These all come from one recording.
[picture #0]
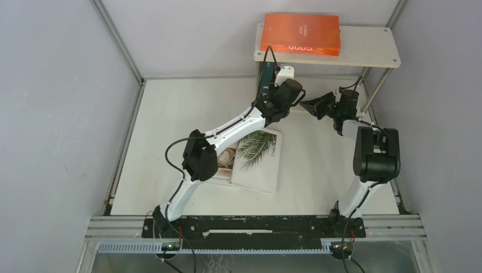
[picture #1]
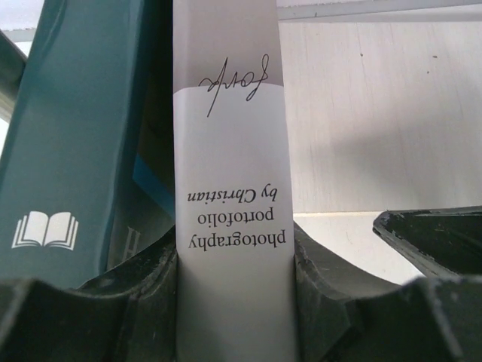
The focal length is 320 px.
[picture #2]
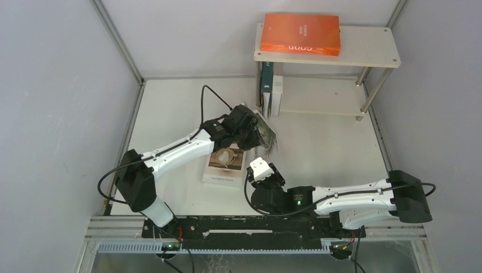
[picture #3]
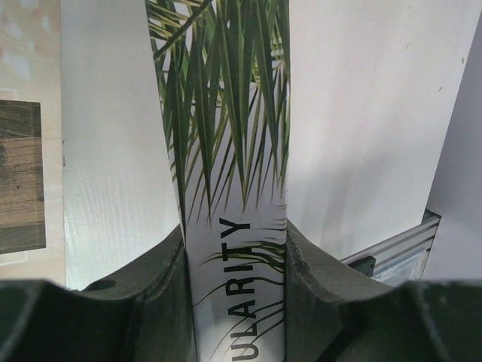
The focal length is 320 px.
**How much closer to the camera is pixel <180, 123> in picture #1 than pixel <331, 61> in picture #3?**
9.5 inches.

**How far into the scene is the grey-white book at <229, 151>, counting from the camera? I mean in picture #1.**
4.0 inches.

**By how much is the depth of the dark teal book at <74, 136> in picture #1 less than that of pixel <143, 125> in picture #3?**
6.1 inches.

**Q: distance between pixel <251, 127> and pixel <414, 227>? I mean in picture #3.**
23.9 inches.

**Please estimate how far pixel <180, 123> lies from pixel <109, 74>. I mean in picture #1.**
1.3 inches.

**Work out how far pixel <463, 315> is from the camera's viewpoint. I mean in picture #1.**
1.2 inches.

